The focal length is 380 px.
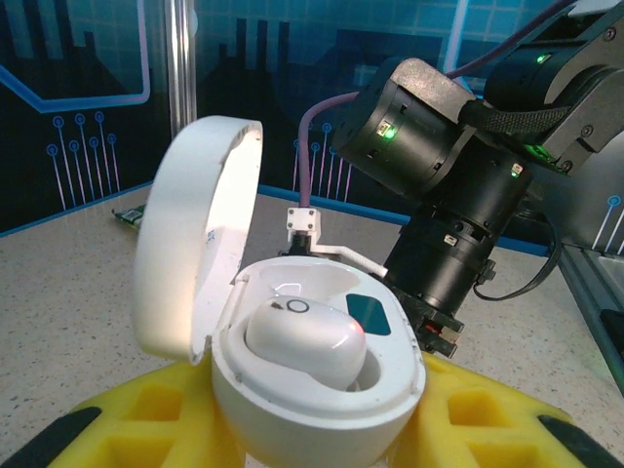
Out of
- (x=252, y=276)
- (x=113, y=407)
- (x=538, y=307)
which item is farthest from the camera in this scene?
(x=538, y=307)

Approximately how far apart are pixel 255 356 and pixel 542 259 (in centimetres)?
62.9

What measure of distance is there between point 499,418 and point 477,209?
0.186 meters

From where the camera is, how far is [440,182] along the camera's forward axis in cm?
24.3

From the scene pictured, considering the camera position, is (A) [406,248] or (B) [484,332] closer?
(A) [406,248]

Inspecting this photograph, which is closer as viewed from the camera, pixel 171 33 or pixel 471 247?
pixel 471 247

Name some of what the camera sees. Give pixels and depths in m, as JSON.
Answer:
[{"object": "white charging case", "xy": [322, 391], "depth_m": 0.056}]

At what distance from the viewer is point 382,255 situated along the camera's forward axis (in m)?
0.539

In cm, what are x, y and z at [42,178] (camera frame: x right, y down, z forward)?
(-39.8, -8.1, 55.5)

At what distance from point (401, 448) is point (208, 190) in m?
0.054

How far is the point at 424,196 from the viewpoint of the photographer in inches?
9.77

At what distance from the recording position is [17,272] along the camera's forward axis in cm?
41.5

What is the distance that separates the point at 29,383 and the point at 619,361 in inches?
20.88

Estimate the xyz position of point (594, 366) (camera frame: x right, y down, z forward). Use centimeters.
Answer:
(27.4, 12.9, 36.4)

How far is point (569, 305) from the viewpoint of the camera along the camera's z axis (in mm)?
461

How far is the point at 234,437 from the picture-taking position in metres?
0.065

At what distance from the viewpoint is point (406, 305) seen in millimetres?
210

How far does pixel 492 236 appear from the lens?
23.3 cm
